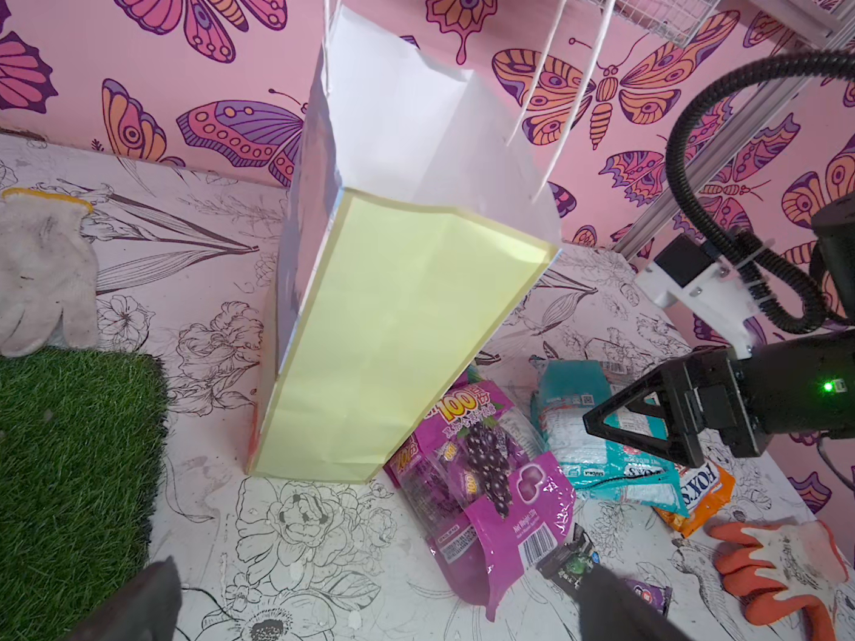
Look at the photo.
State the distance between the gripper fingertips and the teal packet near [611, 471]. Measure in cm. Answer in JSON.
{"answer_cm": 43.0}

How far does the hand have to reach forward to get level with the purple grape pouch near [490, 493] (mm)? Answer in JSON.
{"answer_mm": 196}

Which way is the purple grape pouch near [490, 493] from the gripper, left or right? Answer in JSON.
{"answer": "right"}

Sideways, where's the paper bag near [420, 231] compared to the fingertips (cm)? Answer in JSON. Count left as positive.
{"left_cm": -2.2}

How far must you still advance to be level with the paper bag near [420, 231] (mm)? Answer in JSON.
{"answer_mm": 117}

